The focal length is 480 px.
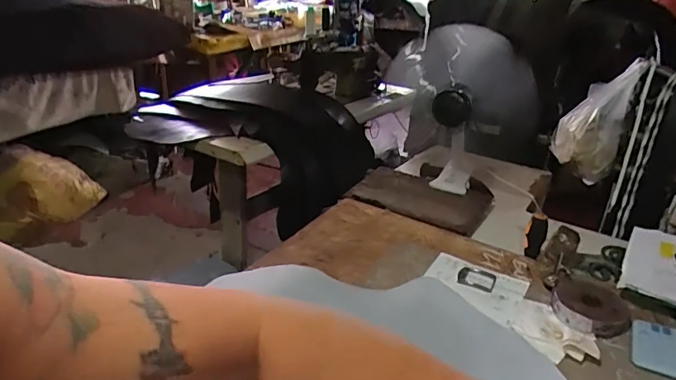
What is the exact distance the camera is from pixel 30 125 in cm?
217.2

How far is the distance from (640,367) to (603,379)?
62mm

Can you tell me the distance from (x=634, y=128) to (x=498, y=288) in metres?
0.580

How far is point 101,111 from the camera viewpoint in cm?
259.4

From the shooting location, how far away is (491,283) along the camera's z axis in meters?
0.762

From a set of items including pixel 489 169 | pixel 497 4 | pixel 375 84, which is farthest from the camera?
pixel 375 84

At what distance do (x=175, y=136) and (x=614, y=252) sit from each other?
1.226 m

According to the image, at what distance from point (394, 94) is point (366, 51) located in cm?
32.2

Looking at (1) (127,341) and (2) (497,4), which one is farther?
(2) (497,4)

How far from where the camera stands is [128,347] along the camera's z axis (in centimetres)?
23.3

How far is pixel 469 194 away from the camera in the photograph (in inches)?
43.08

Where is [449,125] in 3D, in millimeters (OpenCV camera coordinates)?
(233, -135, 993)

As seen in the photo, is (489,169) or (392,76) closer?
(489,169)

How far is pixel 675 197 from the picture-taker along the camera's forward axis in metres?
1.016

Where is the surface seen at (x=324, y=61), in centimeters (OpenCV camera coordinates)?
(-5.6, -52.7, 195.7)

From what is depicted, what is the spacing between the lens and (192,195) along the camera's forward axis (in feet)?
8.288

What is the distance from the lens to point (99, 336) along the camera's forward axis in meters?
0.224

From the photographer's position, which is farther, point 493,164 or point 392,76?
point 392,76

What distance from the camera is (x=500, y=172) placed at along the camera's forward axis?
1356 millimetres

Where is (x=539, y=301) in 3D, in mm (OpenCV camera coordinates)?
(310, 173, 735)

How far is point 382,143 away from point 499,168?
46.13 inches

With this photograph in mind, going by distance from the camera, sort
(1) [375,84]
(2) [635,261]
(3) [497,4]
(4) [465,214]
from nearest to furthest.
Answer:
1. (2) [635,261]
2. (4) [465,214]
3. (3) [497,4]
4. (1) [375,84]

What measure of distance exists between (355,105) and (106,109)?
1.392 meters
